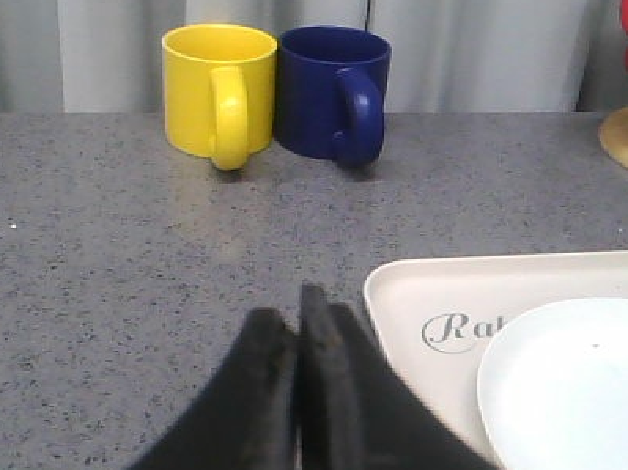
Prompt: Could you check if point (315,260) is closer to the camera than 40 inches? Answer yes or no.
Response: yes

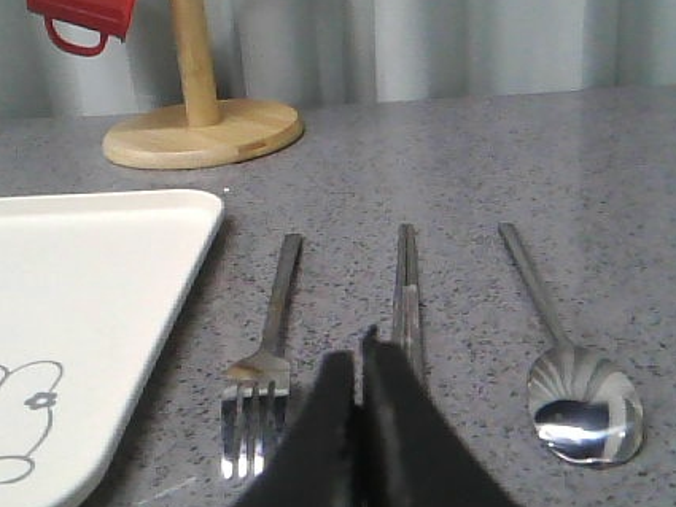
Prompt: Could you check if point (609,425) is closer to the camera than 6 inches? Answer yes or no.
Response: no

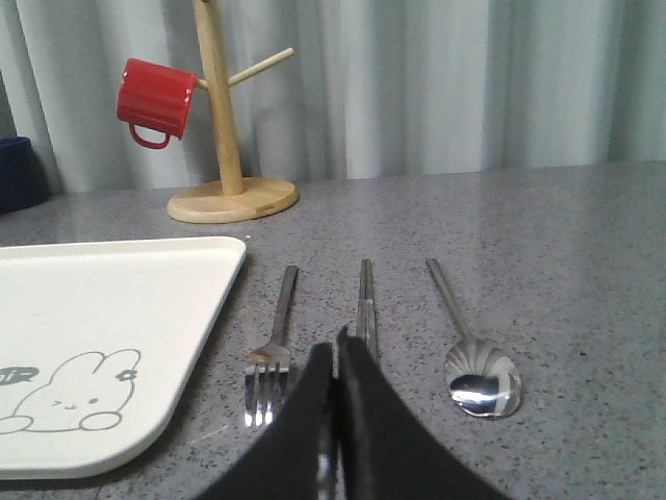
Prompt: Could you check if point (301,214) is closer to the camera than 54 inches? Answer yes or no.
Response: yes

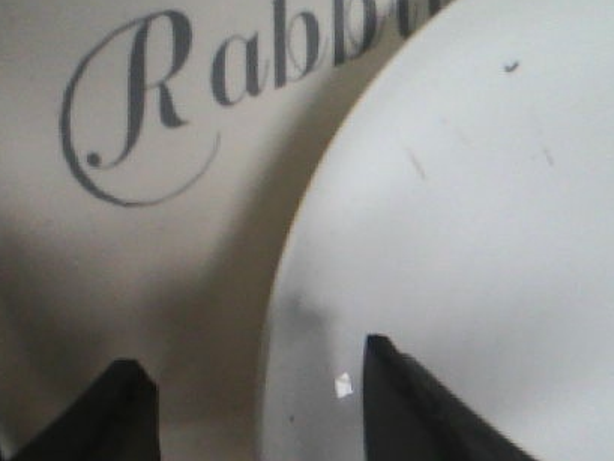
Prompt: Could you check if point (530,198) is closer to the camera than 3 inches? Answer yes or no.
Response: no

